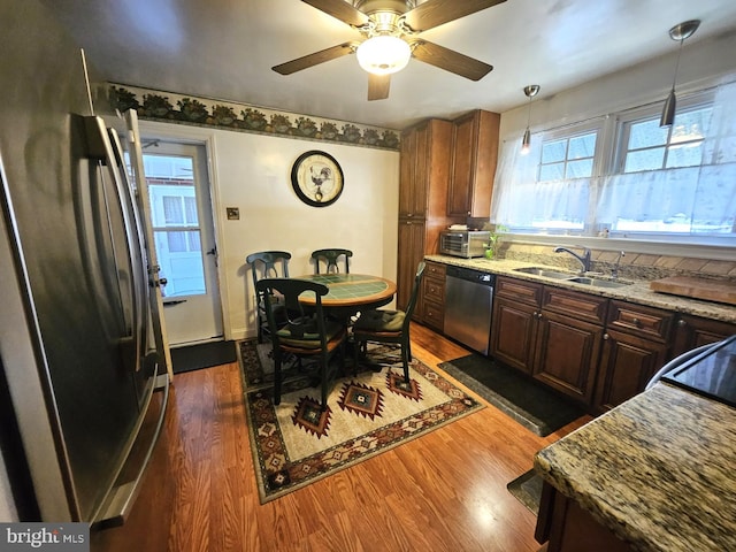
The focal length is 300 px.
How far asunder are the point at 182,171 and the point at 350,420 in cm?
276

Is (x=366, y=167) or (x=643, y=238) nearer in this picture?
(x=643, y=238)

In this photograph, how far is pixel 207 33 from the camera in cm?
177

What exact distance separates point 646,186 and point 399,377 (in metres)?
2.28

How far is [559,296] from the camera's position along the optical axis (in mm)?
2121

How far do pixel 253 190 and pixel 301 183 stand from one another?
1.68 feet

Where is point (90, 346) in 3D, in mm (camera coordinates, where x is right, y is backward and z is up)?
(-560, -602, -143)

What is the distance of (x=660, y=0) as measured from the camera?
4.78 feet

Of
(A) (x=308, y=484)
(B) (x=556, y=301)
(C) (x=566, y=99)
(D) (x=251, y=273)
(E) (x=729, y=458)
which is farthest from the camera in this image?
(D) (x=251, y=273)

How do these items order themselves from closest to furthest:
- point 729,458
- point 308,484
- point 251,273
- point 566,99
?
point 729,458, point 308,484, point 566,99, point 251,273

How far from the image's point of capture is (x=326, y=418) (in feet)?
6.50

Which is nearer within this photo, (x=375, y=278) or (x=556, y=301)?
(x=556, y=301)

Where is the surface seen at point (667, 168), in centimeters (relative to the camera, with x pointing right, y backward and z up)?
(202, -201, 72)

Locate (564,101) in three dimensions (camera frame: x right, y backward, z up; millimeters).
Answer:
(1686, -2568, 1498)

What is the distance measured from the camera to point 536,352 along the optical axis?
230 cm

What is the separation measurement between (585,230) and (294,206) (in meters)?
2.77

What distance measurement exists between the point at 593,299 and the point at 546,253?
0.96m

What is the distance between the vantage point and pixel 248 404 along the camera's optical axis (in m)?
2.12

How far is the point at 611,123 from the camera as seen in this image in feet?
7.52

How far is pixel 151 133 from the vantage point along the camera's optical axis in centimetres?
265

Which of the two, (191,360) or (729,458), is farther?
(191,360)

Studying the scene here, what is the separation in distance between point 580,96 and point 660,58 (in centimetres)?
50

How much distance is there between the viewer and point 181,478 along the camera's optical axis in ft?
5.01
